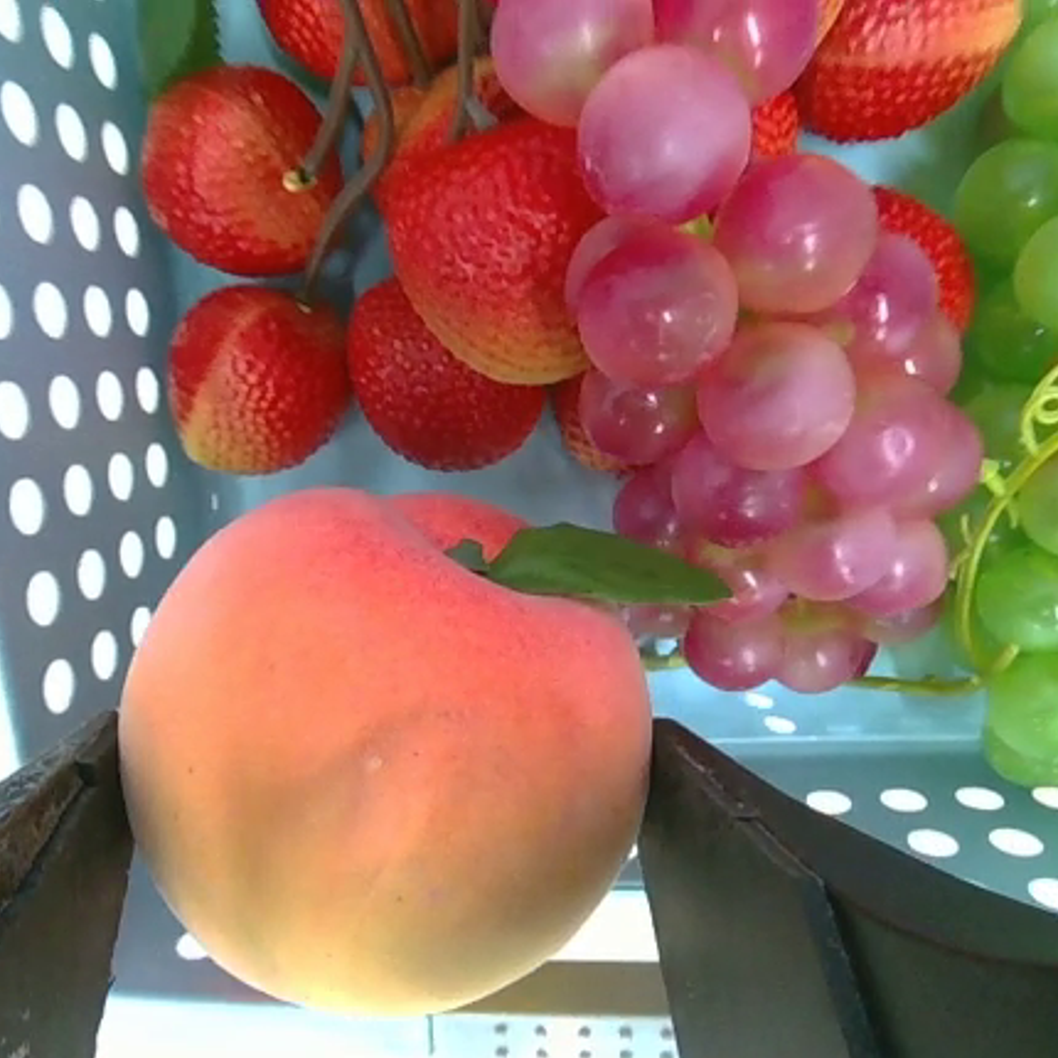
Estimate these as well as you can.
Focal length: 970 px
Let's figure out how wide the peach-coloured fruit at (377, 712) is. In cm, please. about 6.7 centimetres
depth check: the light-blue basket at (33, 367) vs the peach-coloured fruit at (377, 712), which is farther the light-blue basket
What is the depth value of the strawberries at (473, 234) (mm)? about 137 millimetres
